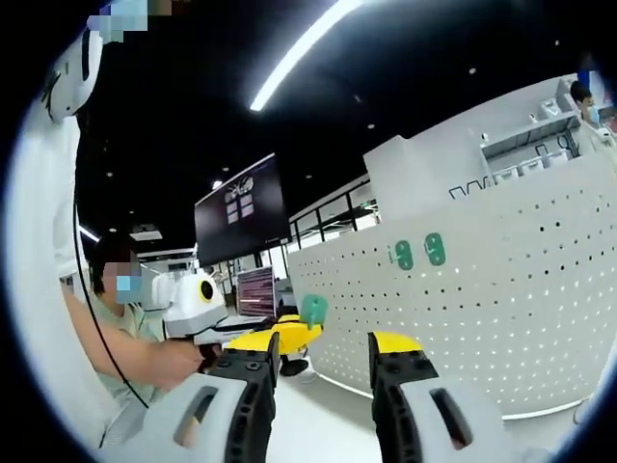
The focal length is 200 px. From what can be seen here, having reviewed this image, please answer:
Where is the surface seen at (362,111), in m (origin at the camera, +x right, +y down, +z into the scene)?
(0.533, -1.616, 2.222)

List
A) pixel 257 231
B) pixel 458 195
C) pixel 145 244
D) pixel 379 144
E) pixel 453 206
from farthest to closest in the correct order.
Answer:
pixel 145 244 → pixel 379 144 → pixel 458 195 → pixel 257 231 → pixel 453 206

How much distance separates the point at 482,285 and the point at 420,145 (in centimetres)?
288.8

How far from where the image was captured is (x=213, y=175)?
2845 millimetres

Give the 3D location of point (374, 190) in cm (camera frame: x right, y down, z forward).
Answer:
(82.7, -71.8, 299.5)

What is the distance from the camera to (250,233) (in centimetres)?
76.3

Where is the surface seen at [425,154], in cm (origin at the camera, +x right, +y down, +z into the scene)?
(146.0, -114.8, 240.2)

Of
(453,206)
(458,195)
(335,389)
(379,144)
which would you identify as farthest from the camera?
(379,144)

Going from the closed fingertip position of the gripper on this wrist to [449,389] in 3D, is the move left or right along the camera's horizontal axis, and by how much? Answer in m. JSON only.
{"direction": "right", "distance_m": 0.030}

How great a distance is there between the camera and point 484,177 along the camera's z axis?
181.6cm

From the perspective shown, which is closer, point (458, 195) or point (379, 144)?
point (458, 195)

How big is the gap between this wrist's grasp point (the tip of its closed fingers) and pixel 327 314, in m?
0.33

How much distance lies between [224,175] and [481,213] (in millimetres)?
3379

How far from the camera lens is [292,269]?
53.7 centimetres

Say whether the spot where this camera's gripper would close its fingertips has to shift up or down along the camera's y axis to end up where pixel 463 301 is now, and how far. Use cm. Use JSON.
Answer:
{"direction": "down", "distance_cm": 3.0}

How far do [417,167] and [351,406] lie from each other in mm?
2867

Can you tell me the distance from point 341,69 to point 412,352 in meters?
2.34

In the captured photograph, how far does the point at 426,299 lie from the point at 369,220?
3.81m

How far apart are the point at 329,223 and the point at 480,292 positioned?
4564 mm

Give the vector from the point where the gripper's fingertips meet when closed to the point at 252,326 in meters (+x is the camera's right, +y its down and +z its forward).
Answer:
(-0.084, 0.040, 0.067)

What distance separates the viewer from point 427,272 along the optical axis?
0.26 metres

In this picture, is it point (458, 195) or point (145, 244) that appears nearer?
point (458, 195)

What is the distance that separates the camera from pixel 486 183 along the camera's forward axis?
180.9 cm

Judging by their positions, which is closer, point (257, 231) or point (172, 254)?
point (257, 231)

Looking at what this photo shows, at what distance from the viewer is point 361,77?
1686 millimetres

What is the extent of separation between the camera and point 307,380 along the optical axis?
479 mm

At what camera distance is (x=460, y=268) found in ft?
0.72
